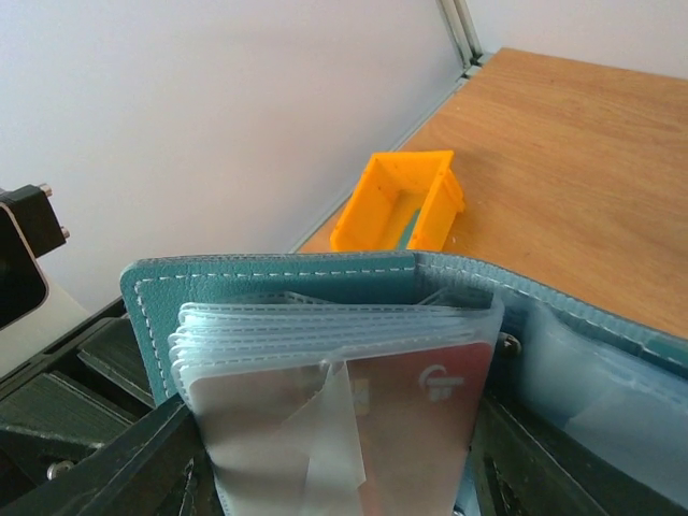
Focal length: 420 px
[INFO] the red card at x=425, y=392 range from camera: 0.079 meters
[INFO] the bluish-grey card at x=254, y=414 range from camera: 0.079 meters
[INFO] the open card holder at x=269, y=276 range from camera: 0.081 meters
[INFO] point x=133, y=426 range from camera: 0.069 meters
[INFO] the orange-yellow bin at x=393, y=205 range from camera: 0.604 meters
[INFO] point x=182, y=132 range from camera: 0.560 meters
